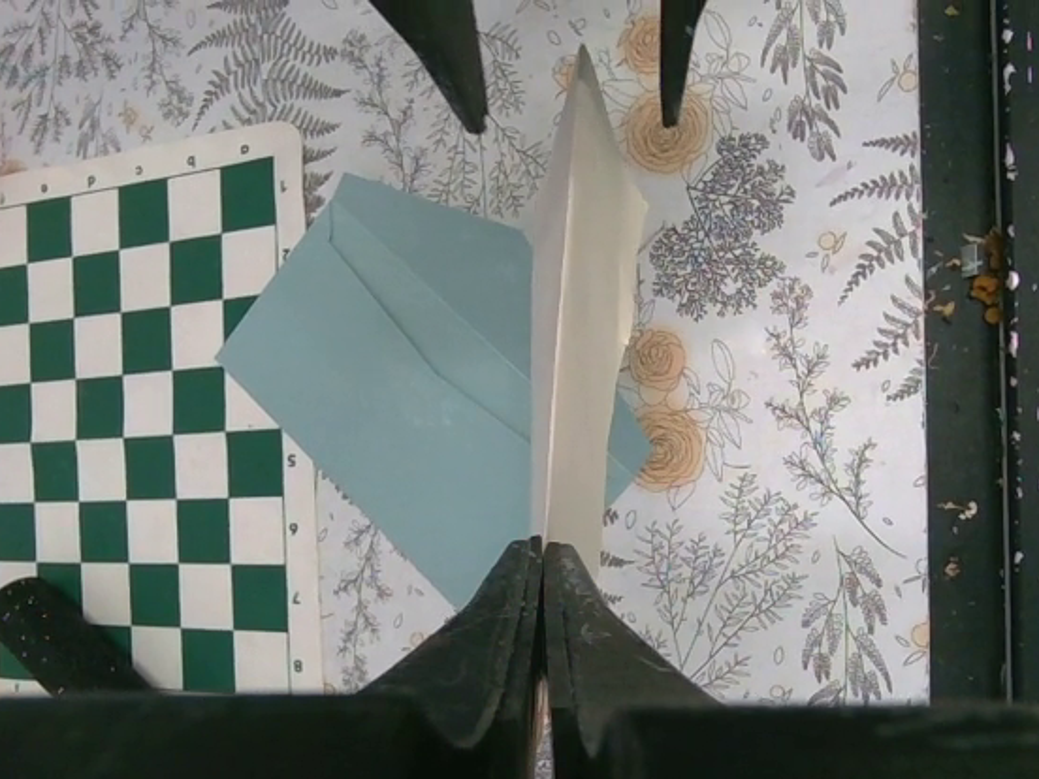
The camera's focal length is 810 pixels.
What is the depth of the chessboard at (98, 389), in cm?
48.3
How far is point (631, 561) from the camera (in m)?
0.382
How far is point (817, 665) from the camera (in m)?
0.355
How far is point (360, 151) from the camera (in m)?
0.424
